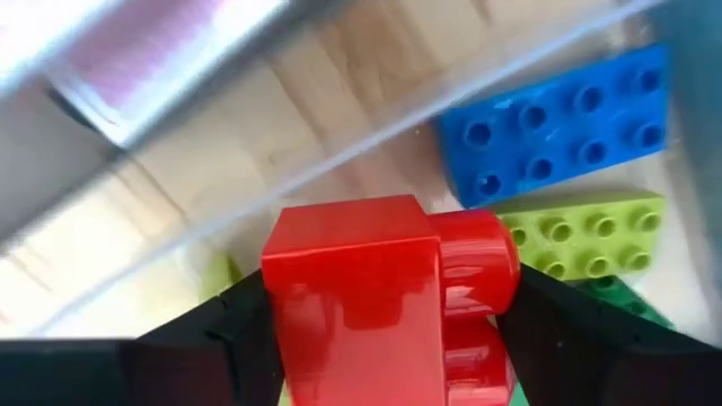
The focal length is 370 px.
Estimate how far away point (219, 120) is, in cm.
12.7
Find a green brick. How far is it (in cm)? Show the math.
Location: (584, 237)
Endpoints: (579, 198), (585, 277)
Apparent size = √((585 − 579)² + (277 − 198)²) = 79 px
Real size ≈ 3.0 cm
Depth = focal length × real size / apparent size = 370 × 3.0 / 79 = 14.1 cm
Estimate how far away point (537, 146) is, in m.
0.12
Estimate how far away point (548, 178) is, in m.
0.12
